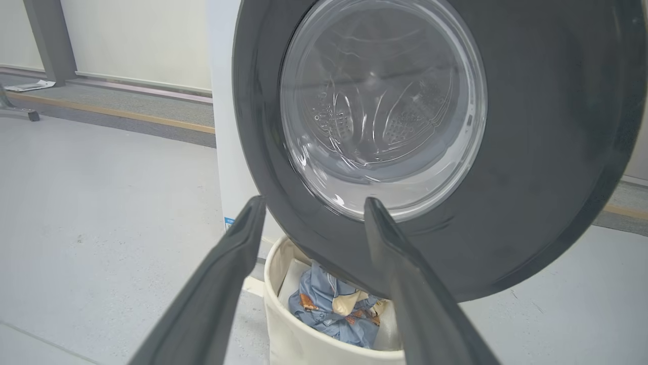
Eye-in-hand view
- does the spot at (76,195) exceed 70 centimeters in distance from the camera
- yes
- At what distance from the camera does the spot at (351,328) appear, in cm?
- 44.9 centimeters
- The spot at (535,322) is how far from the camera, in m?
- 0.666 meters
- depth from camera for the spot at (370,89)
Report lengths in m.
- 0.455 meters
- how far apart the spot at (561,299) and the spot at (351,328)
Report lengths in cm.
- 76.1 centimeters
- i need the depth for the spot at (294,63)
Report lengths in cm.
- 43.3 centimeters
